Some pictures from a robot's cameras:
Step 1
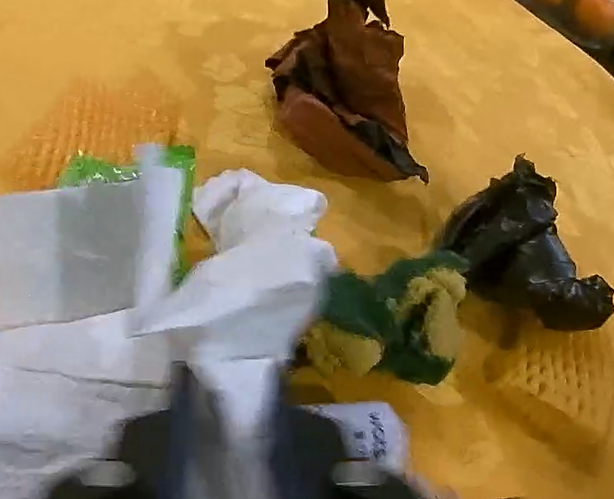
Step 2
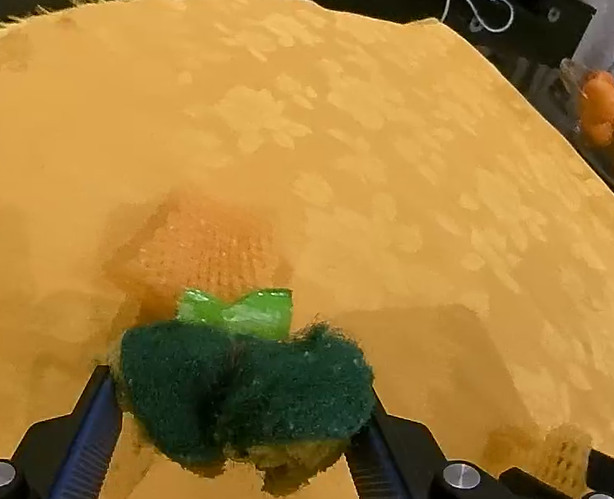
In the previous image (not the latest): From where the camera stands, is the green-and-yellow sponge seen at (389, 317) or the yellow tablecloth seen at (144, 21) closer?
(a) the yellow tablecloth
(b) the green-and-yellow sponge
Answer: b
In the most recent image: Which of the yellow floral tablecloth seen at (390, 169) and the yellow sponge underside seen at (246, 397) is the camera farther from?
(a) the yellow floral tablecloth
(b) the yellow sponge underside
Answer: a
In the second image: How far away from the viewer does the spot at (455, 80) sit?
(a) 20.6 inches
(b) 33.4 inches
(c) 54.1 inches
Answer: a
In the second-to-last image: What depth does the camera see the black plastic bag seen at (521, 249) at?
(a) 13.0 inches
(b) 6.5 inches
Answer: b
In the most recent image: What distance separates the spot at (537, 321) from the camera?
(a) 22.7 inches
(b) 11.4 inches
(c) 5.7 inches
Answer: b
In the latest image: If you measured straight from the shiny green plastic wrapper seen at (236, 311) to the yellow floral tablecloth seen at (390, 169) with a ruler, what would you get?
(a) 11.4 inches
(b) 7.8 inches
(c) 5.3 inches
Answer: b
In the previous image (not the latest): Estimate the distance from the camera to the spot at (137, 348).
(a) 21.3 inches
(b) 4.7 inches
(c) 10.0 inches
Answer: b
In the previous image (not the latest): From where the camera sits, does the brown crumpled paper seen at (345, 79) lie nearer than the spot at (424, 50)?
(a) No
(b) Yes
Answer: b
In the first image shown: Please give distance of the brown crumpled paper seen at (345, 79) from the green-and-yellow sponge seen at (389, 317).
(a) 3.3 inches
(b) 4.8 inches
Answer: b
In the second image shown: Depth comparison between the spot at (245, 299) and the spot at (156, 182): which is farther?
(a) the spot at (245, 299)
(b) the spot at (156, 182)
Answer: b
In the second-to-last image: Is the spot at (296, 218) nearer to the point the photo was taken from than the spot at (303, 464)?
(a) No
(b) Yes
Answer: a
